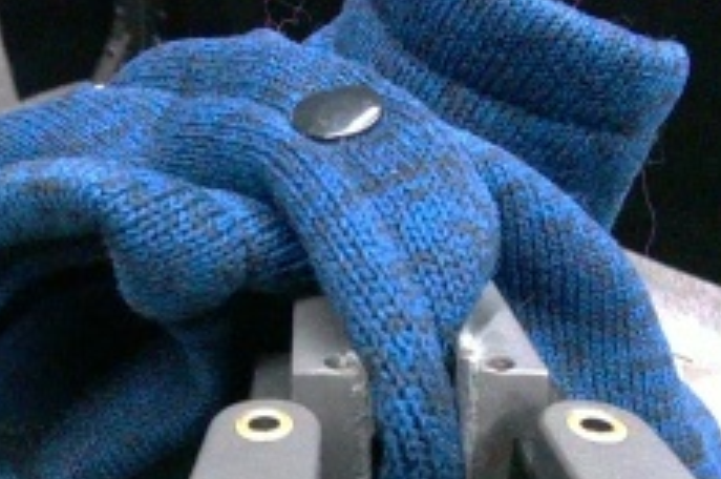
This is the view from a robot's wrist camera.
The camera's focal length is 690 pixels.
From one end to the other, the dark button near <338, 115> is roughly 13mm.
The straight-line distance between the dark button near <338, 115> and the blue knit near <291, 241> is 19mm.
